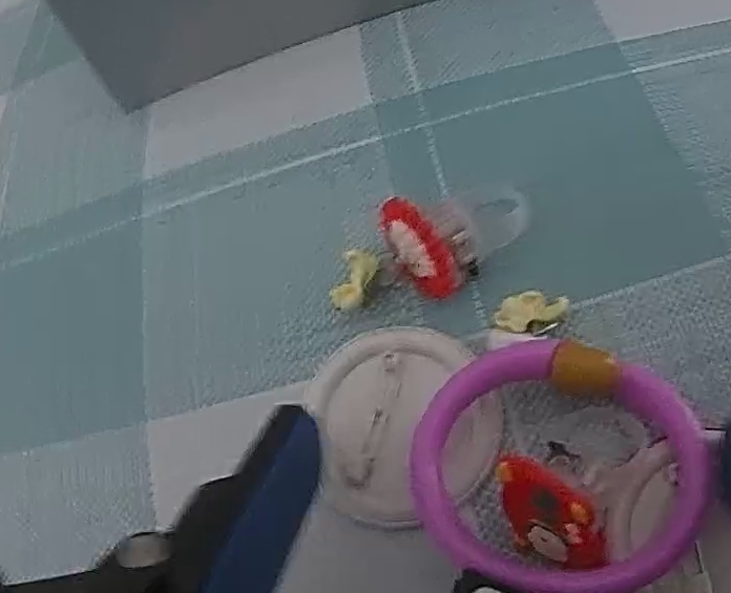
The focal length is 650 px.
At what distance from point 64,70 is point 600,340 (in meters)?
0.212

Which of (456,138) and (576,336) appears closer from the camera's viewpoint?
(576,336)

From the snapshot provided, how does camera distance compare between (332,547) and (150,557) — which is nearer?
(150,557)

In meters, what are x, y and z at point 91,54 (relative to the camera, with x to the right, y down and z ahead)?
(-0.085, -0.069, 0.172)

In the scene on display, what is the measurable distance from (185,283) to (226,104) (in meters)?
0.059

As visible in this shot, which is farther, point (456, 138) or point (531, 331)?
point (456, 138)

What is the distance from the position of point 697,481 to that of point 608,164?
0.079 meters

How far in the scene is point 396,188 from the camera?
157 mm

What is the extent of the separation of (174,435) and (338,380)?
0.138ft

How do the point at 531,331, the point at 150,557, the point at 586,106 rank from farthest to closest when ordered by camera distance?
1. the point at 586,106
2. the point at 531,331
3. the point at 150,557

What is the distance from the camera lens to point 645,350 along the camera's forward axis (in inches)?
4.87

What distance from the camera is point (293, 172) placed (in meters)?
0.167

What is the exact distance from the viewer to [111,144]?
7.54 inches

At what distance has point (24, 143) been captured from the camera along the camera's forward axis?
0.206 metres

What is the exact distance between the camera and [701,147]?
139 mm

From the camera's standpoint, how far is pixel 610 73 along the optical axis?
156mm

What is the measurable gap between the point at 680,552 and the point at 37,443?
5.95 inches

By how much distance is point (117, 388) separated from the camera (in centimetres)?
15.3

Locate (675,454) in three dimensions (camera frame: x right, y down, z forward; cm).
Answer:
(5.5, 3.0, 10.6)

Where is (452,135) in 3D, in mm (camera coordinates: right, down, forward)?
(21, -41, 159)

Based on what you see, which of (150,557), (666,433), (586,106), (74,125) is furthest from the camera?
(74,125)

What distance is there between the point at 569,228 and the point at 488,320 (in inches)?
1.13

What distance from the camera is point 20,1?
260 millimetres
